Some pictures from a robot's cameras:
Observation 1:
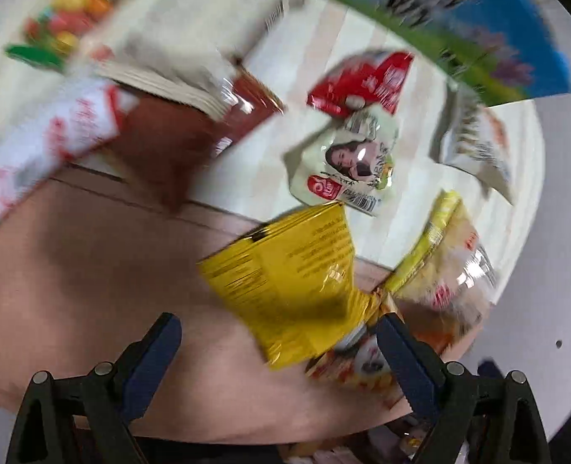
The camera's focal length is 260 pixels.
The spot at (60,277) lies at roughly 97 mm from the camera.
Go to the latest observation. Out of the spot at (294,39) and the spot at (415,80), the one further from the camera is the spot at (415,80).
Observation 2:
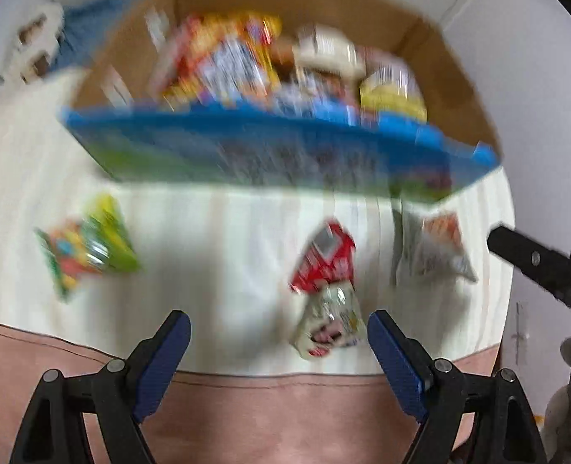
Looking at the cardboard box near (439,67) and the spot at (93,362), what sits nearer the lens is the spot at (93,362).
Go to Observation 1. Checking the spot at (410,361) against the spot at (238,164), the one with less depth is the spot at (410,361).
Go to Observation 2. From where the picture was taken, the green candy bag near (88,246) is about 164 mm away.
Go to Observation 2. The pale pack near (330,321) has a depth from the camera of 196 mm.
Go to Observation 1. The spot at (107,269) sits 107 mm from the camera.
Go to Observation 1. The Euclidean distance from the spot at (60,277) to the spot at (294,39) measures 177 mm.
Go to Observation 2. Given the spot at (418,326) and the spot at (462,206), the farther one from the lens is the spot at (462,206).
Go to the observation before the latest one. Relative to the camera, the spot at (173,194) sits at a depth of 107 mm.
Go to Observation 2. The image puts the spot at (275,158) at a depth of 162 mm.
